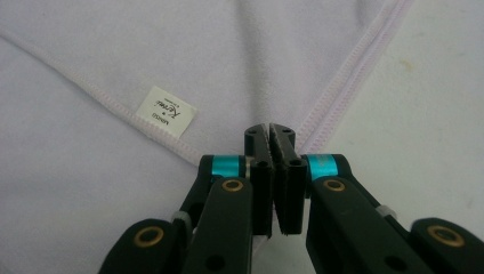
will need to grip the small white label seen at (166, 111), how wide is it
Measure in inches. 0.8 in
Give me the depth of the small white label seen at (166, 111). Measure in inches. 5.4 in
